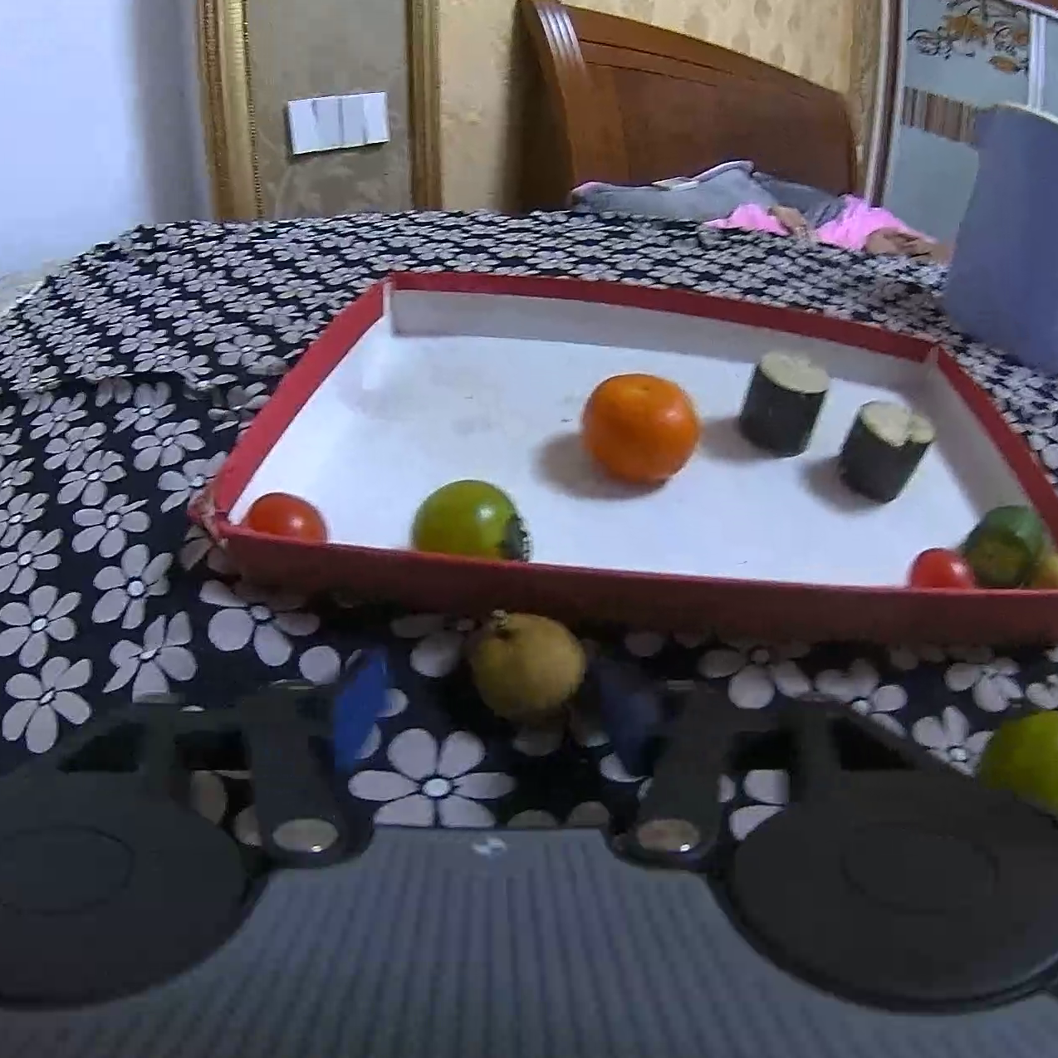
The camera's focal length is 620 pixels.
I need to know which of the red tray and the wooden headboard is farther from the camera.
A: the red tray B: the wooden headboard

B

I need to know which of the green tomato and the small yellow-brown fruit is farther from the camera.
A: the green tomato B: the small yellow-brown fruit

A

Is the breadth of the small yellow-brown fruit smaller than 36 millimeters?
A: No B: Yes

B

